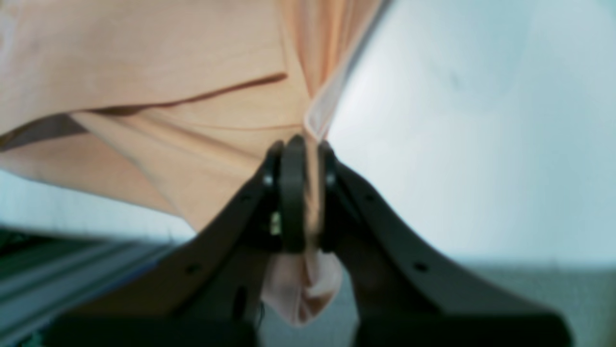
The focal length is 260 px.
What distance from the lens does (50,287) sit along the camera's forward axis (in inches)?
9.93

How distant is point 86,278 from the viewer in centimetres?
28.5

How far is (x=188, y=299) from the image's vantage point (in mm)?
50

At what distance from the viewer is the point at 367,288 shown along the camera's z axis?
0.074 meters

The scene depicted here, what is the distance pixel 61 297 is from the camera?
0.260m

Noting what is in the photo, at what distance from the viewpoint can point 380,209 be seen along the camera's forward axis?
3.00 inches

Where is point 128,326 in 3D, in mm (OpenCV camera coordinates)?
(-26, 22, 37)

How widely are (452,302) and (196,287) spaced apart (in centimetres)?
4.8

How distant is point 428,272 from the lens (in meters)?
0.055

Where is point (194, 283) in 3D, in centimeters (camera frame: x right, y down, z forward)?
(-2.3, 2.2, 5.3)

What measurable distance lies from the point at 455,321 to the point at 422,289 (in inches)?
0.47

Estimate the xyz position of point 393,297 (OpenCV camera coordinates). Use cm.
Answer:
(2.0, 2.8, 6.0)

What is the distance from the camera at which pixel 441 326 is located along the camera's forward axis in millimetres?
38

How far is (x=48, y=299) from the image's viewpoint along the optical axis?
250 mm
